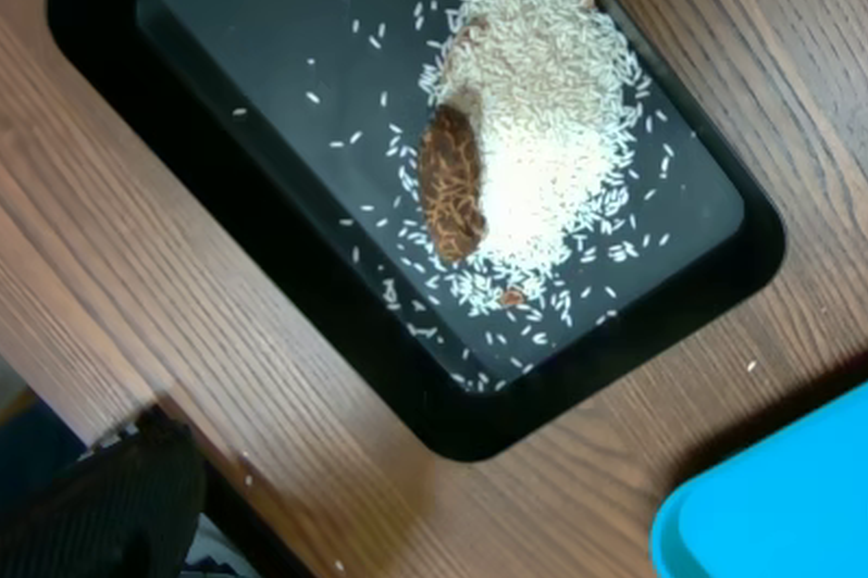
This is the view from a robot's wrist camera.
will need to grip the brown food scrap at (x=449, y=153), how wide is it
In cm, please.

2.5 centimetres

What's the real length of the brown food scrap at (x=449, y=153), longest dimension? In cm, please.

6.7 centimetres

